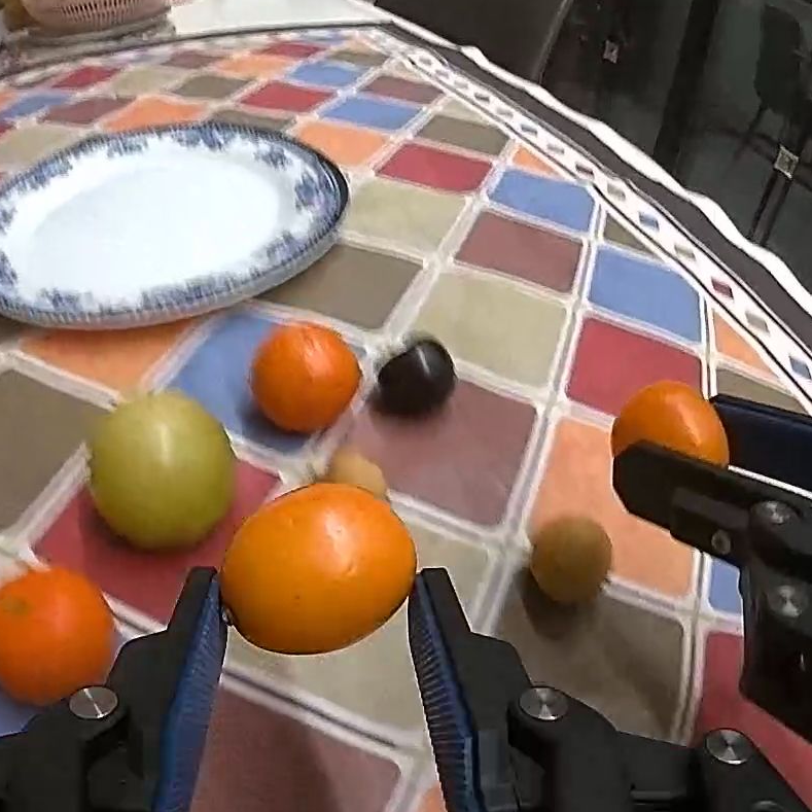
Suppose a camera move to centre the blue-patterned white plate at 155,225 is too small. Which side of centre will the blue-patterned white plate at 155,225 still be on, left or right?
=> left
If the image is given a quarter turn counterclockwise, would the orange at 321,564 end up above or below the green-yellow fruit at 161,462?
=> above
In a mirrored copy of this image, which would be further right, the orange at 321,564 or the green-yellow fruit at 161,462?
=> the green-yellow fruit
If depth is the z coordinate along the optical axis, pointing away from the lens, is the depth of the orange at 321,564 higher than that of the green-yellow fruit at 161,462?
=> no
